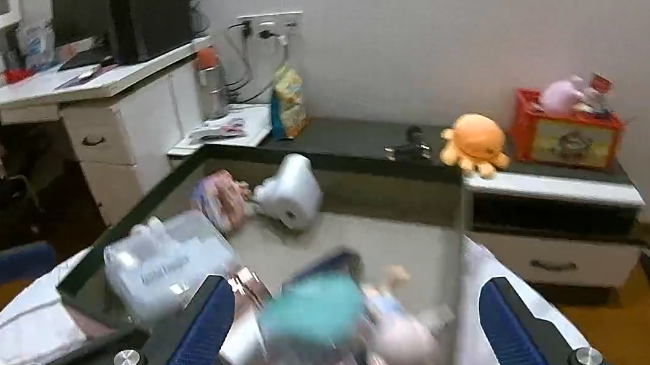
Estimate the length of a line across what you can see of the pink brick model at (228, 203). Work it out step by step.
True size ~ 5.7 cm
Endpoints: (203, 178), (245, 220)
Apparent size = sqrt((245 - 203)**2 + (220 - 178)**2) = 59 px
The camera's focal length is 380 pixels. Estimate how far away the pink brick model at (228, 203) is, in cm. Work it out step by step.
Depth = focal length * true size / apparent size = 380 * 5.7 / 59 = 36.7 cm
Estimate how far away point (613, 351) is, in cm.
86.2
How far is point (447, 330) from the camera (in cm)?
20.2
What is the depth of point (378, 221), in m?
0.35
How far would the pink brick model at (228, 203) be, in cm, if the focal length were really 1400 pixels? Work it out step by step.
Depth = focal length * true size / apparent size = 1400 * 5.7 / 59 = 135.3 cm
